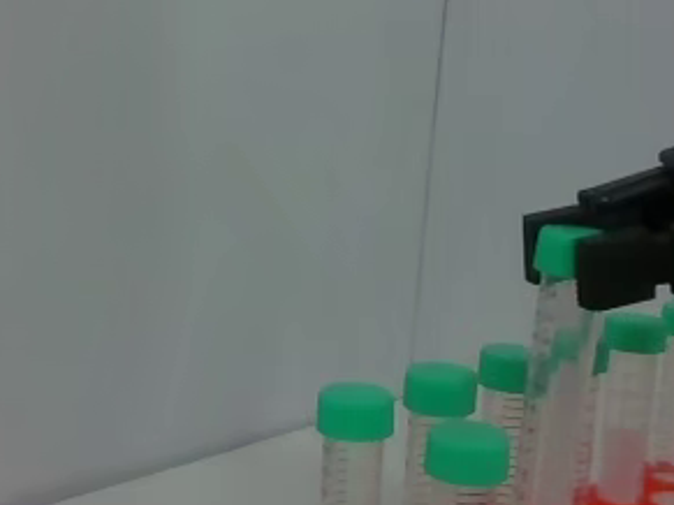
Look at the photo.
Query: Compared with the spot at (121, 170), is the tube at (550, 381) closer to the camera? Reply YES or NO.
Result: YES
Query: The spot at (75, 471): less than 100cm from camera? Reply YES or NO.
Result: YES
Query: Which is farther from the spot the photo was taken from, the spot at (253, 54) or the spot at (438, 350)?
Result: spot at (438, 350)
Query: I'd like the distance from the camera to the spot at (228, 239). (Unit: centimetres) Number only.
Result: 63.1
